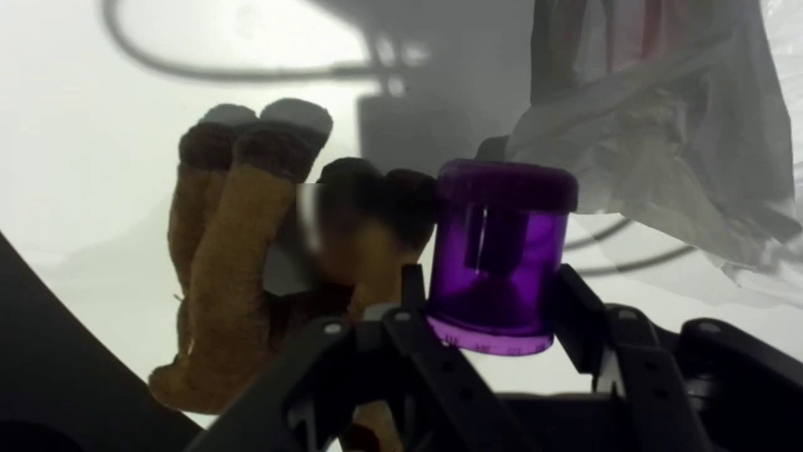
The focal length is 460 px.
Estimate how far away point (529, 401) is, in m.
0.095
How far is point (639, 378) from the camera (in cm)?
9.2
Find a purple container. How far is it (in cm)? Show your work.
Location: (509, 201)
Edges: (493, 354), (509, 163)
Size in pixels = √((509 − 493)² + (354 − 163)²) = 192 px
True size ≈ 5.8 cm
Distance = focal length × true size ÷ size in pixels = 460 × 5.8 ÷ 192 = 13.9 cm
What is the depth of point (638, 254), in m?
0.248
